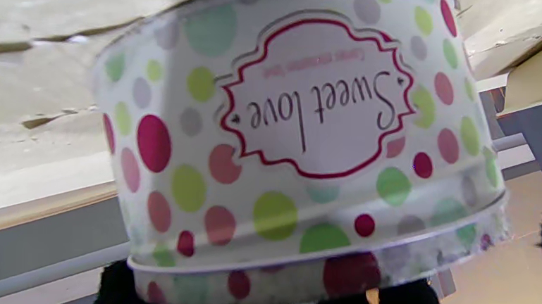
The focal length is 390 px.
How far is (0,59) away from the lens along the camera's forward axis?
102 mm

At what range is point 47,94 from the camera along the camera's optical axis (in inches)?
5.38

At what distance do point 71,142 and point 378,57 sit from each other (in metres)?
0.181

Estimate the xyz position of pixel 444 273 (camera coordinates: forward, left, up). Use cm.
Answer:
(47.5, -22.6, -15.9)

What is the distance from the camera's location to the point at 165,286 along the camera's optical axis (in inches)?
4.06

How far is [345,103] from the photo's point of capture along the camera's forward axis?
0.087m

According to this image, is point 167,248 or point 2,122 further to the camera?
point 2,122

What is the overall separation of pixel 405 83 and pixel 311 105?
25mm

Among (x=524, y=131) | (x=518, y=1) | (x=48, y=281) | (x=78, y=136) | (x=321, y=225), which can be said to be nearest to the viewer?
(x=321, y=225)

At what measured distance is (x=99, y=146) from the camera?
0.827 ft

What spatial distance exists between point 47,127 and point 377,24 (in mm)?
146

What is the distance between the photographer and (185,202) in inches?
3.84

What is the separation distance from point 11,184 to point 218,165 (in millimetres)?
287

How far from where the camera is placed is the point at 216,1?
9.1cm

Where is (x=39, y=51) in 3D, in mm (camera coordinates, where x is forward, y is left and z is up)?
(103, 55, 25)

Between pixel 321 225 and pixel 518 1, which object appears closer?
pixel 321 225

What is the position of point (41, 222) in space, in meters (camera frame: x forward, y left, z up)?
(0.495, 0.260, -0.080)

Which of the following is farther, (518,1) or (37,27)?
(518,1)

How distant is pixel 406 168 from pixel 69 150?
0.209 metres

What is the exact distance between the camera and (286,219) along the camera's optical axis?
0.287 ft

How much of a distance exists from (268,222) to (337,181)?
0.72 inches

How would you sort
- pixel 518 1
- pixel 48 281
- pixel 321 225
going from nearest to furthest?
pixel 321 225
pixel 518 1
pixel 48 281

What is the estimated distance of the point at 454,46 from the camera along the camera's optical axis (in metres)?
0.104
